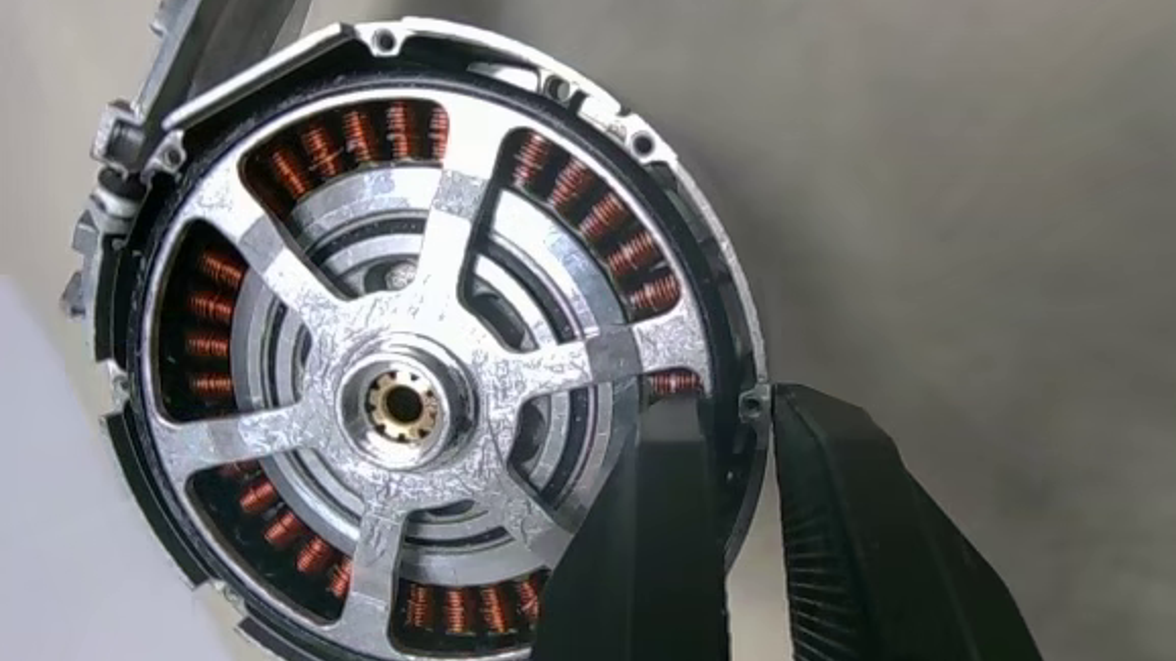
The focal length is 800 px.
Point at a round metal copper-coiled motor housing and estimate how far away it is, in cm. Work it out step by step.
Location: (418, 273)
Edges: (152, 521), (695, 185)
Size in the image = √((695 − 152)² + (521 − 185)²) = 639 px
Physical size ≈ 8.2 cm
Distance = focal length × physical size / size in the image = 800 × 8.2 / 639 = 10.3 cm
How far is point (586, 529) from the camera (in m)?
0.07
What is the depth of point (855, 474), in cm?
7.6
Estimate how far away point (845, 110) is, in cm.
11.6
